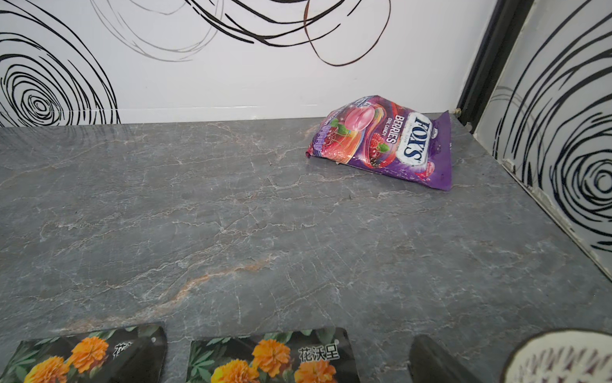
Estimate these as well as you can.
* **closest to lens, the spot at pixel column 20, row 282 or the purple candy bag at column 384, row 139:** the spot at pixel column 20, row 282
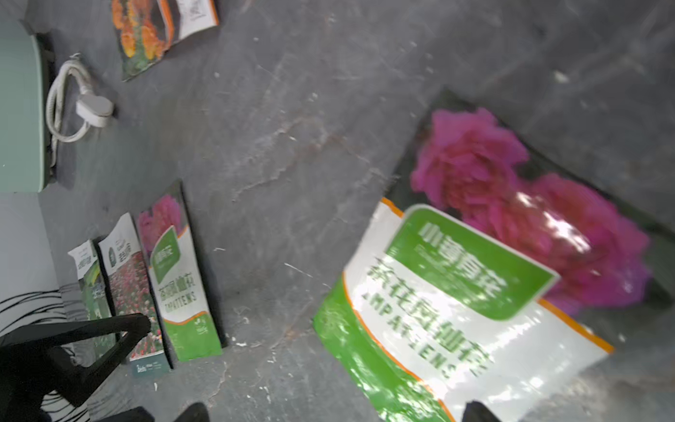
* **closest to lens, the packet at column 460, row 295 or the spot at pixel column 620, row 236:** the spot at pixel column 620, row 236
